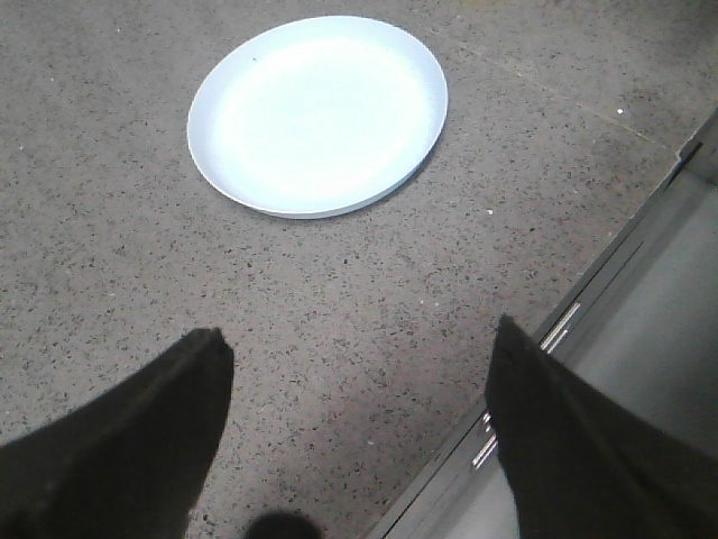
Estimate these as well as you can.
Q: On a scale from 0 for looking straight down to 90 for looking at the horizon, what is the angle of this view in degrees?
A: 29
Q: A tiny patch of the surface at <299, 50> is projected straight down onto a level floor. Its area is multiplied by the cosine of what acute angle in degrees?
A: 33
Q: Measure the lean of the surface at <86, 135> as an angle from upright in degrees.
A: 90
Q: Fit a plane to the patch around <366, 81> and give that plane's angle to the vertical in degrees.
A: 88
